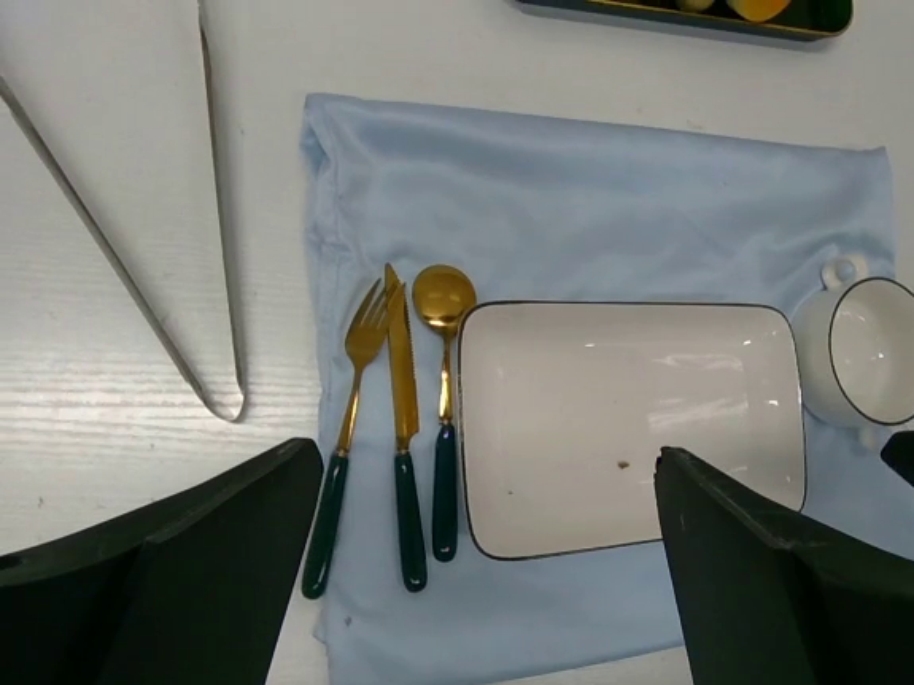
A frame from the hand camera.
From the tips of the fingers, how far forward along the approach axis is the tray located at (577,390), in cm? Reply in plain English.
The tray located at (577,390) lies ahead of the gripper tips, along the gripper axis, by 17.3 cm.

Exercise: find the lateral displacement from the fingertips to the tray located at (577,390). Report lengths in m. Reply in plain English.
The left-right offset of the tray located at (577,390) with respect to the end effector is 0.049 m to the right.

